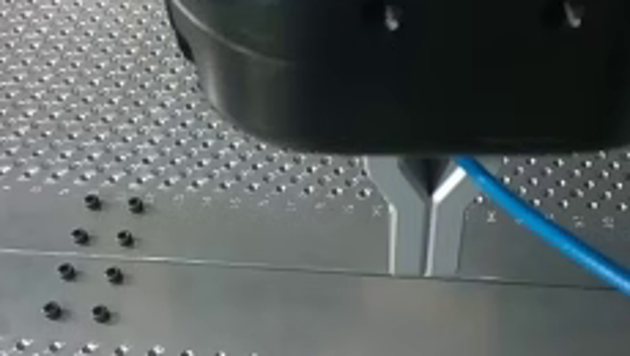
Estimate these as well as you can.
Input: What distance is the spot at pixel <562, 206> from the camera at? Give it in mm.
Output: That's 574 millimetres.
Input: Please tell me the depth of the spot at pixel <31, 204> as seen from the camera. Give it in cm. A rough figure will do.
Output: Roughly 59 centimetres from the viewpoint.
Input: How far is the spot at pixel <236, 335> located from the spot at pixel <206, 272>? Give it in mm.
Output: Close to 54 millimetres.
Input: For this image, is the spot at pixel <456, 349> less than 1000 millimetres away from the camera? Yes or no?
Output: Yes.
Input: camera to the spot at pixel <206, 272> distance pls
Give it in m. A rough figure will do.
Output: Looks like 0.54 metres.
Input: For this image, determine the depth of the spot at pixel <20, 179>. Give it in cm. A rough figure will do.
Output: 60 centimetres.
